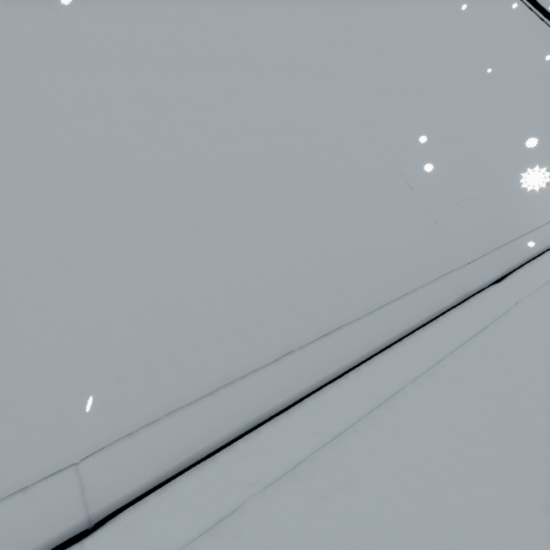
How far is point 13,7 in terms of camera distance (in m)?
3.52

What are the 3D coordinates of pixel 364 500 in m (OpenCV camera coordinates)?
(0.71, 1.78, 2.16)

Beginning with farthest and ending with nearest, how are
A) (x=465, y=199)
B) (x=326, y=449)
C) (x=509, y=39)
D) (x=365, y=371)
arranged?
(x=509, y=39)
(x=465, y=199)
(x=365, y=371)
(x=326, y=449)

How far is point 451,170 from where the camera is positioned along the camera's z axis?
5117 millimetres

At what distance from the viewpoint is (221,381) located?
2.46m

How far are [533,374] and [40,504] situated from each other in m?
4.82

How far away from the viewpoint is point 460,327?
3158 millimetres

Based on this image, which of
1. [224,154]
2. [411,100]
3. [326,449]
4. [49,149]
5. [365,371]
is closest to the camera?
[326,449]

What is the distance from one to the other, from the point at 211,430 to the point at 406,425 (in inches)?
68.8

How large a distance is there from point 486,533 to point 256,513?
2051mm

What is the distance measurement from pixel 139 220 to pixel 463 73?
30.2 feet

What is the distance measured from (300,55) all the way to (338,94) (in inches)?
42.7

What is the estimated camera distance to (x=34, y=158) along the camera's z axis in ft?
9.10

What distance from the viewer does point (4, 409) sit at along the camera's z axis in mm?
1955

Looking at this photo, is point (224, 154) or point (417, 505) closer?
point (417, 505)

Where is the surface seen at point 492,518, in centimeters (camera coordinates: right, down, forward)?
(192, 215, 243)

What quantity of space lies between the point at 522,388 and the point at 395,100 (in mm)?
5413

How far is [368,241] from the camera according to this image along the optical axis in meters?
3.72

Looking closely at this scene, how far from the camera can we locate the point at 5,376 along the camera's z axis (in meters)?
2.02

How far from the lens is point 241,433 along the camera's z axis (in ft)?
7.44

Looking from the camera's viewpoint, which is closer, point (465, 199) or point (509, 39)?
point (465, 199)

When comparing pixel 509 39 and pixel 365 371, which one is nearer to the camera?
pixel 365 371

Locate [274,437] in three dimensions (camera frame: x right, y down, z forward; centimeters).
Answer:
(0, 126, 212)
